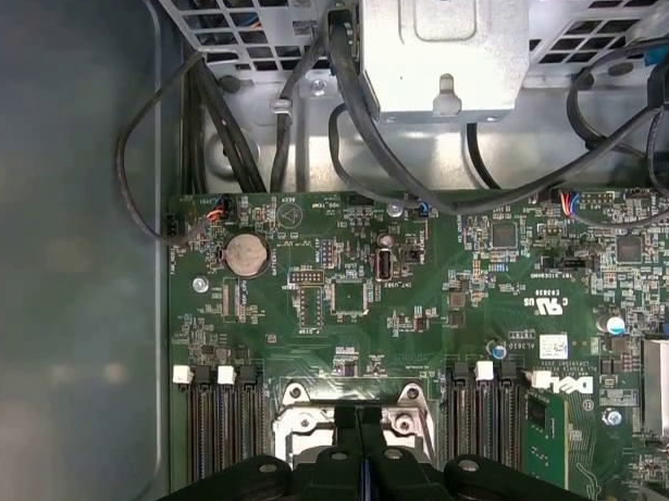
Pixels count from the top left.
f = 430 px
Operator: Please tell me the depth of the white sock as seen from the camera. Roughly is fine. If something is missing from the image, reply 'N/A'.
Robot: N/A
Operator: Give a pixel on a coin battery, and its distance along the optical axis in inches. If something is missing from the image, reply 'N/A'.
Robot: column 246, row 254, 8 inches
